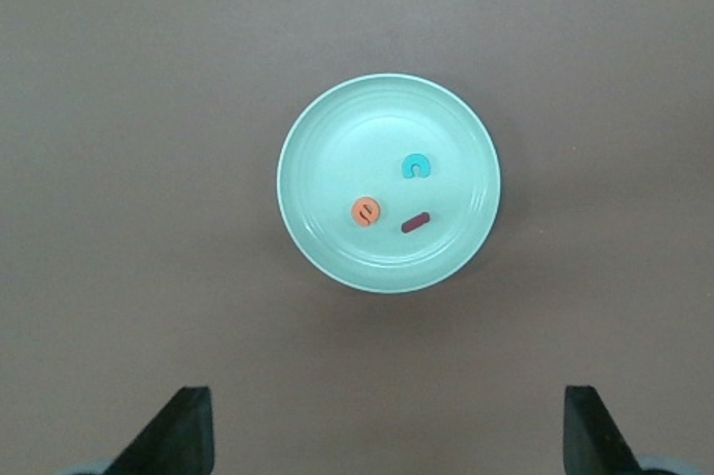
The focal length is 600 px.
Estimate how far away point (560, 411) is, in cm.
58.8
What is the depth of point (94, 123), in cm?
53.6
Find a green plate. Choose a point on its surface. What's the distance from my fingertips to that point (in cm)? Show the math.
Where the fingertips would meet: at (390, 399), depth ≈ 16.4 cm
Green plate: at (346, 148), depth ≈ 54.0 cm
Forward = object depth - fingertip depth = 54.0 - 16.4 = 37.6 cm
Right of the fingertips ≈ -6.3 cm
Down from the fingertips ≈ -8.6 cm
Straight-line distance = sqrt(forward^2 + right^2 + down^2) = sqrt(37.6^2 + (-6.3)^2 + (-8.6)^2) = 39.1 cm
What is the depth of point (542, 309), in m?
0.573
